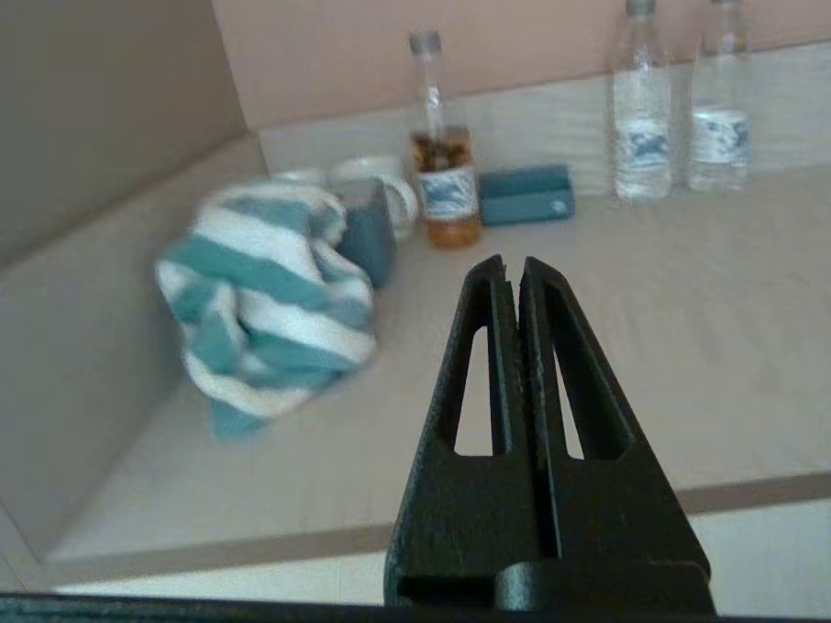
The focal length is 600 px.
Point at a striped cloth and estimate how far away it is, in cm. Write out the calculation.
Pixel: (268, 295)
Edge pixels: (181, 328), (358, 267)
Span in the image = √((358 - 181)² + (328 - 267)²) = 187 px
Physical span ≈ 14.8 cm
Depth = focal length · physical span / span in the image = 600 · 14.8 / 187 = 47.5 cm
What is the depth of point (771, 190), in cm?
69.6
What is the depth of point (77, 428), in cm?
37.5
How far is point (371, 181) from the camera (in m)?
0.647
